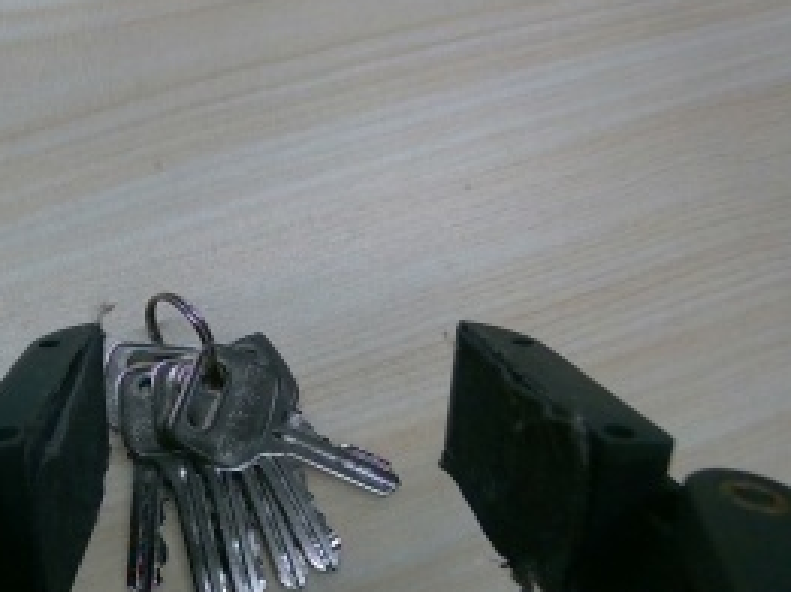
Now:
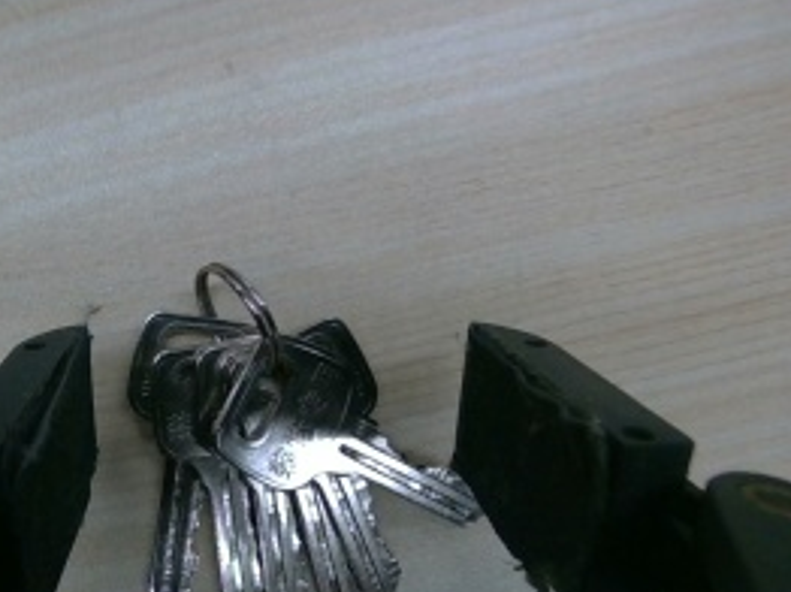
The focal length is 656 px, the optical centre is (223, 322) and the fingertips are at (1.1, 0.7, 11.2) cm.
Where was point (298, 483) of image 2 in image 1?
[242, 466]
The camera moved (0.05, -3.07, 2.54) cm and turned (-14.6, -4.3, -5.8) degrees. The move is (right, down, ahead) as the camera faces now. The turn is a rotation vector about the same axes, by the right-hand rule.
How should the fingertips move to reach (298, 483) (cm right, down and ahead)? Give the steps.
In image 1: (242, 466)
Lens distortion: small
With the camera's turn undone = (242, 466) rotated by (14.6, 4.3, 5.8) degrees = (285, 301)
Parallax in y = 301 − 483 = -182 px
Pixels from centre = 301 − 322 = -21 px
Depth = (focal length × move down − pixels from centre × move ahead) / parallax = (656 × (-3.07) − (-21) × 2.54) / (-182) = (-2013.92 − (-53.34)) / (-182) = -1960.58 / (-182) = 10.8 cm
Right of the camera = (x − centre x) × depth / focal length = (298 − 223) × 10.8 / 656 = 1.2 cm
Down from the camera = (y − centre y) × depth / focal length = (483 − 322) × 10.8 / 656 = 2.7 cm
Offset = (right, down, depth) − fingertips = (1.2, 2.7, 10.8) − (1.1, 0.7, 11.2) = (0.1, 2.0, -0.4) cm
If I closed now, would that point be between the fingertips? maybe
